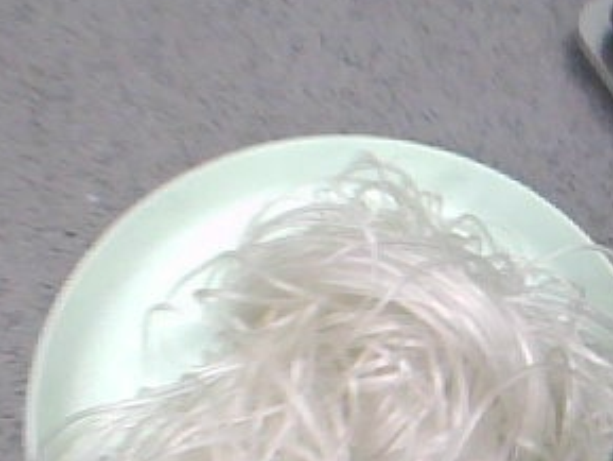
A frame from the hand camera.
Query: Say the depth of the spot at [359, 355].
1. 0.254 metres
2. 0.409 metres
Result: 1.
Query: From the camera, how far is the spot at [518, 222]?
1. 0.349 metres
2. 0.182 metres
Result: 1.
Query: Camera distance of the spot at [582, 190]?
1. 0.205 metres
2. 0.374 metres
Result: 2.
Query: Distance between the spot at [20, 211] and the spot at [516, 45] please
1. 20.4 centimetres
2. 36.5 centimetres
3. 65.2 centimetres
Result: 1.
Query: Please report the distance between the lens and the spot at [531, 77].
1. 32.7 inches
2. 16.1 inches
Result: 2.
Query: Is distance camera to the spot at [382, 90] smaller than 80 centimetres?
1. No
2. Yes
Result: 2.
